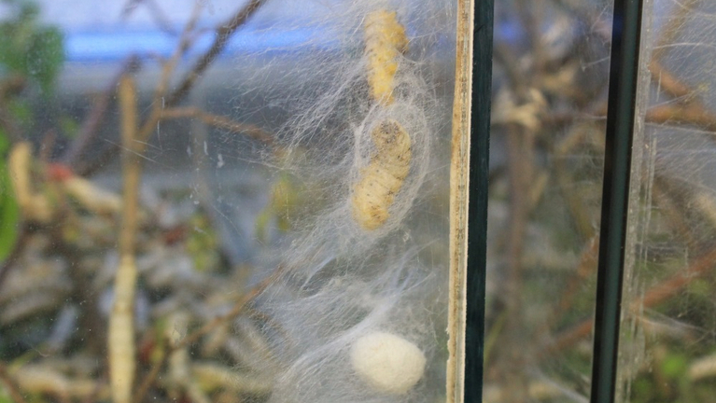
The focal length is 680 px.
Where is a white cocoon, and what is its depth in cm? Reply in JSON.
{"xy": [387, 362], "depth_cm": 28.2}
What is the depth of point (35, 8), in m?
0.23
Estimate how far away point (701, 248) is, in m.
0.31
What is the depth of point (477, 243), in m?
0.29
